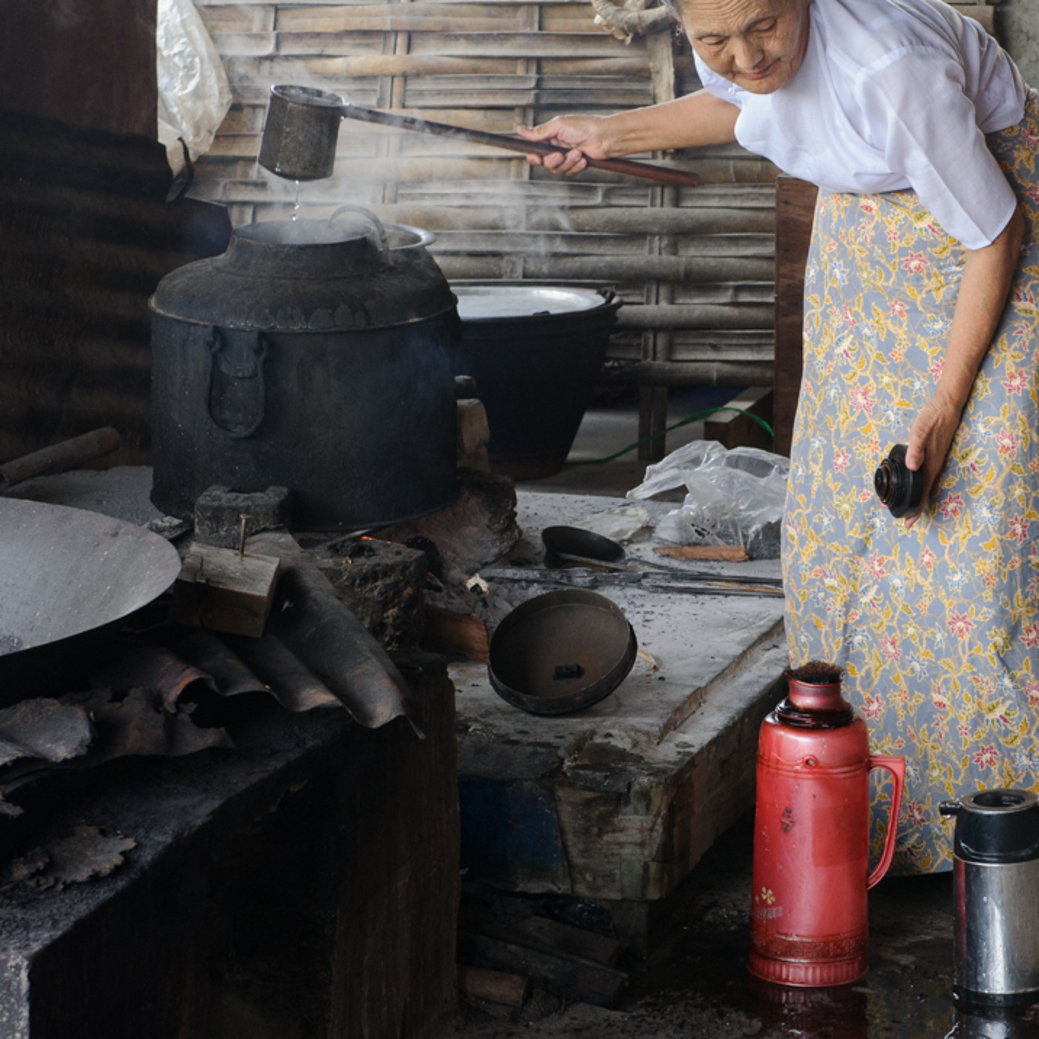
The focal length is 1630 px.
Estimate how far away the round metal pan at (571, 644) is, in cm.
355.5
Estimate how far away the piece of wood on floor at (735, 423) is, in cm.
616.4
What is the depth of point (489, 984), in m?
2.94
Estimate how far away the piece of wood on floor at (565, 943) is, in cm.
306.8
